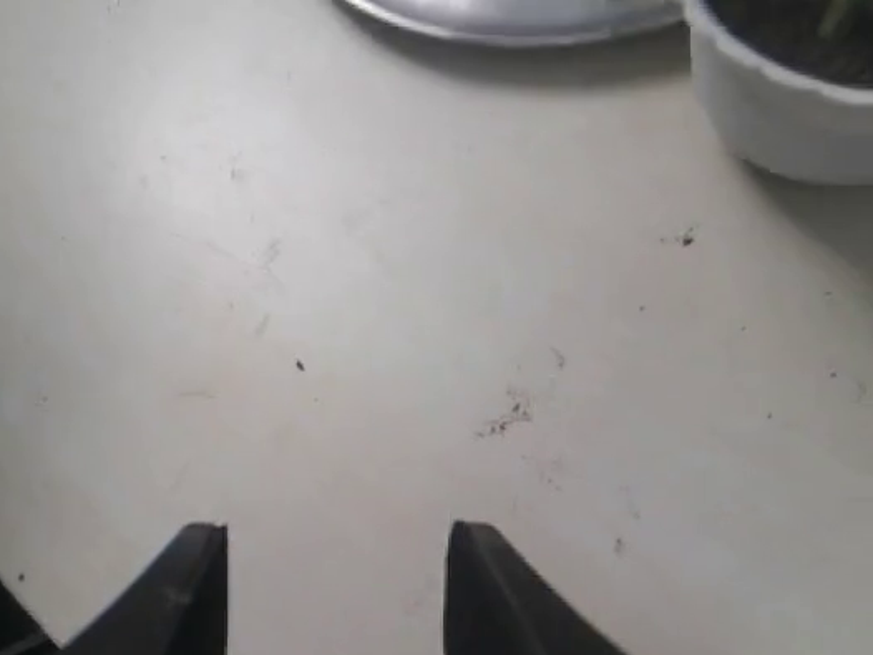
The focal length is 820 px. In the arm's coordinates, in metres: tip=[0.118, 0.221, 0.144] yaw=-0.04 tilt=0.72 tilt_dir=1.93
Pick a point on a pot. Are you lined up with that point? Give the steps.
Pot: pixel (804, 128)
Spot straight below the gripper: (489, 601)
Gap right in the picture ≈ 0.096 m
Gap up in the picture ≈ 0.122 m
Picture right, in the arm's axes = (cos(yaw), sin(yaw)) = (cos(-0.04), sin(-0.04)) = (0.999, -0.040)
Picture up, in the arm's axes = (-sin(yaw), cos(yaw)) = (0.040, 0.999)
Move = gap right × picture right + gap up × picture up = 0.096 × (0.999, -0.040) + 0.122 × (0.040, 0.999) = (0.101, 0.118) m
Goal = tip + move = (0.118, 0.221) + (0.101, 0.118) = (0.219, 0.339) m
Length of the move = √(0.101² + 0.118²) = 0.155 m
Lined up (within 0.02 m)? 0.155 ≥ 0.02, so no
